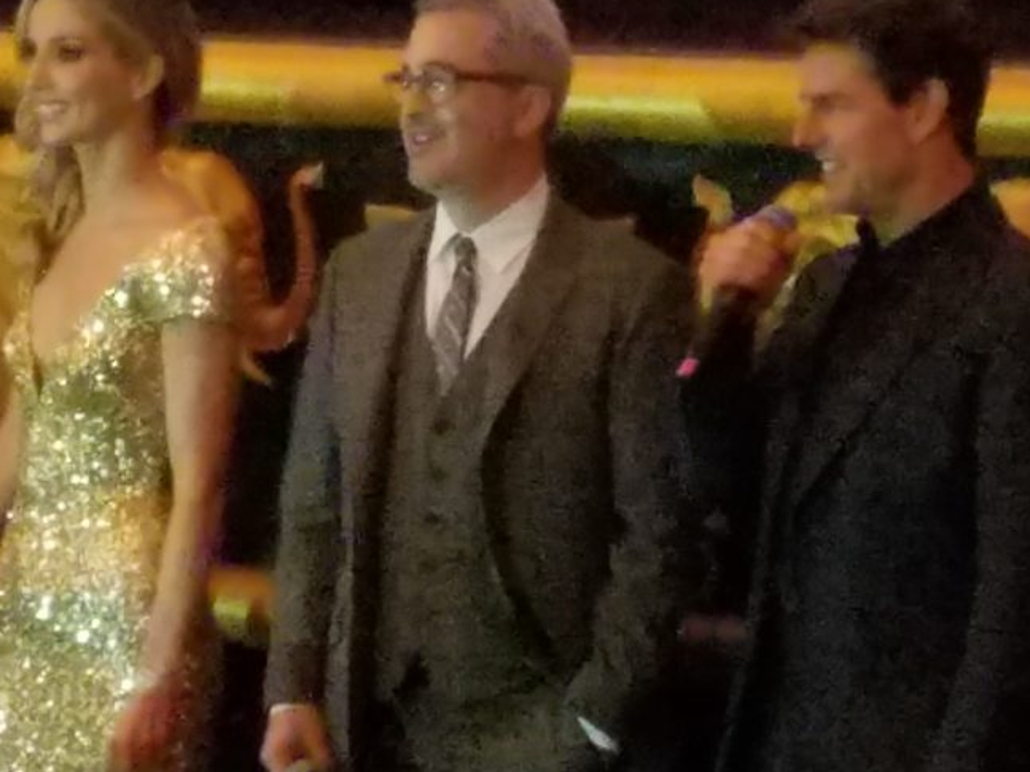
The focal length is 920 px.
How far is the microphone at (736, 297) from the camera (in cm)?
103.0
